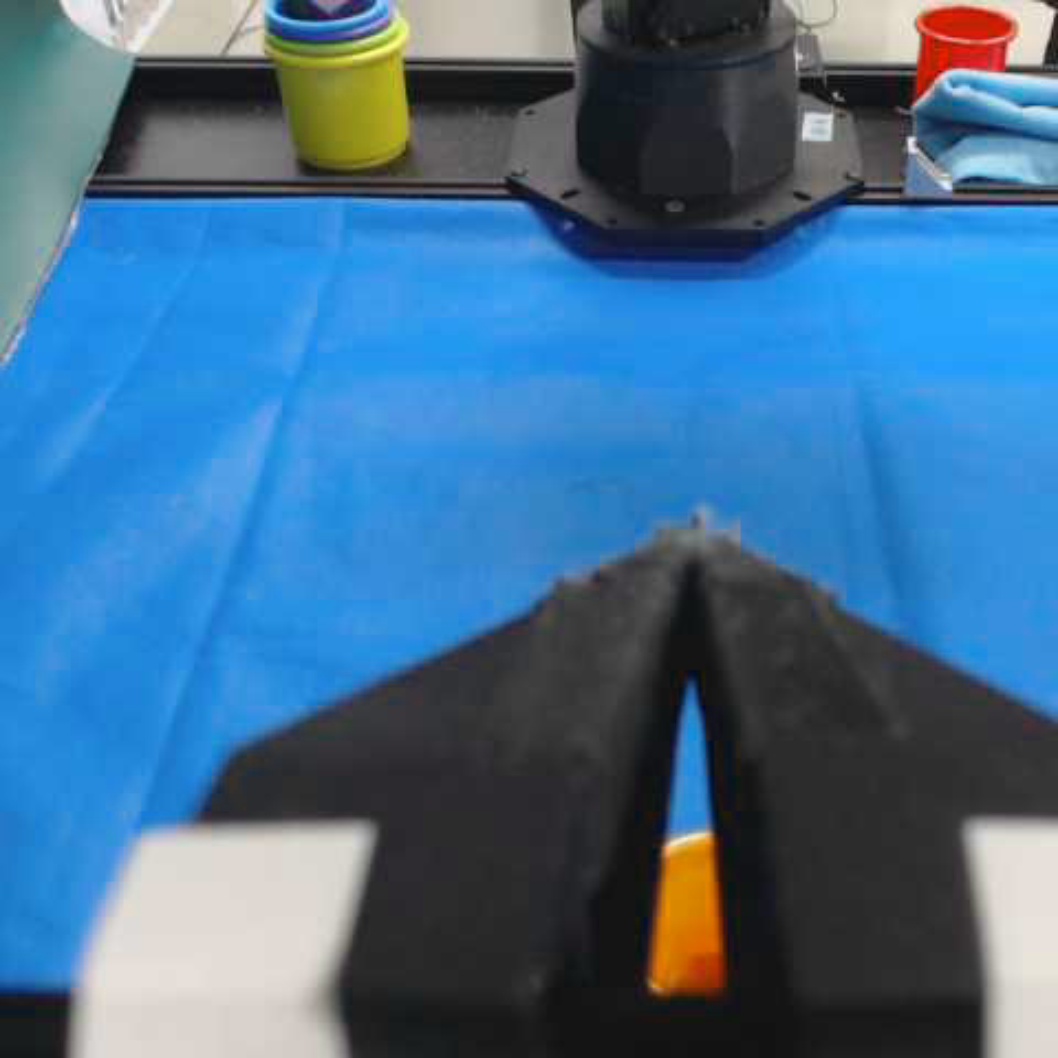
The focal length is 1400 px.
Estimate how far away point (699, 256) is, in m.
0.800
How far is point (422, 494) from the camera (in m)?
0.624
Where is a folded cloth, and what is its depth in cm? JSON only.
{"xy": [1050, 122], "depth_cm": 88.2}
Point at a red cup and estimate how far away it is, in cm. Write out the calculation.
Pixel: (964, 42)
Edge pixels: (918, 51), (1008, 51)
Size in pixels = 1008 − 918 = 90 px
True size ≈ 6.1 cm
Distance from the camera = focal length × true size ÷ size in pixels = 1400 × 6.1 ÷ 90 = 94.9 cm
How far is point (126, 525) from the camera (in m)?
0.605
